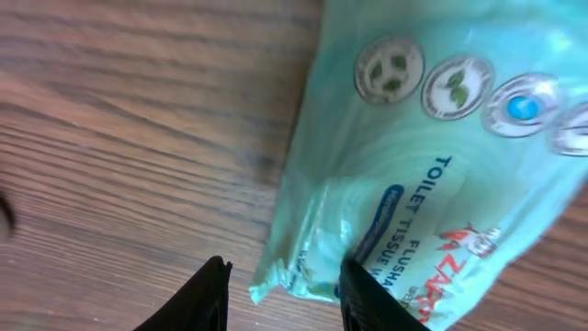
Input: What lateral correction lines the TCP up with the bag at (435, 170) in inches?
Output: right 1.5
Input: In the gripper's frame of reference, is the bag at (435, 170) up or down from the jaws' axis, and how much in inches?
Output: up 1.5
